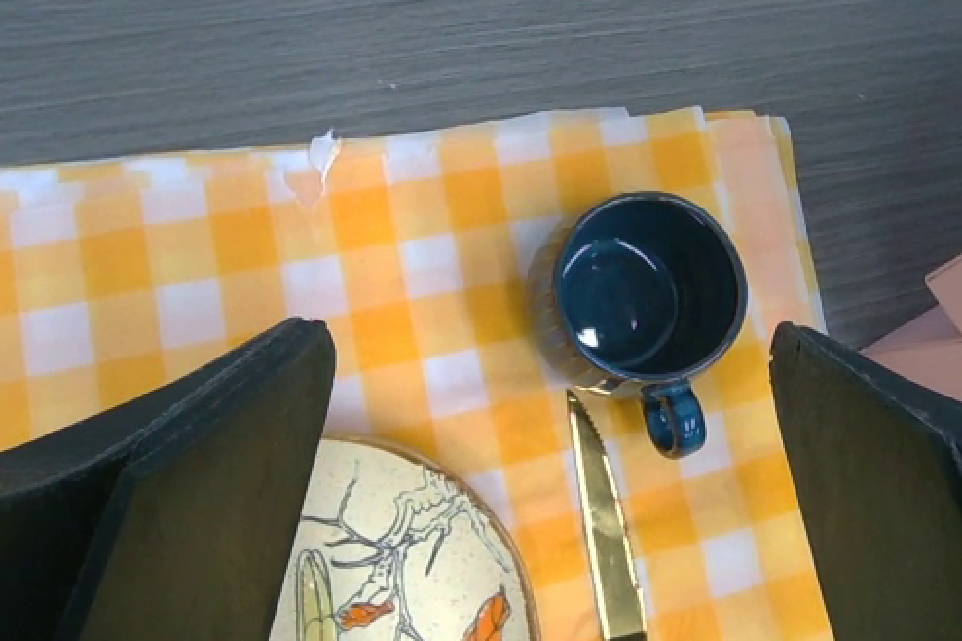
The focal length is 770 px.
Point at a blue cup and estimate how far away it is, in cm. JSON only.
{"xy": [635, 283], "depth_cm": 34.7}
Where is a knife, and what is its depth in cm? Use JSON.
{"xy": [618, 599], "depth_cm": 31.9}
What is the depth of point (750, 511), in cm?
33.8
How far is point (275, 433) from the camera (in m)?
0.119
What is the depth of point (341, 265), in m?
0.327
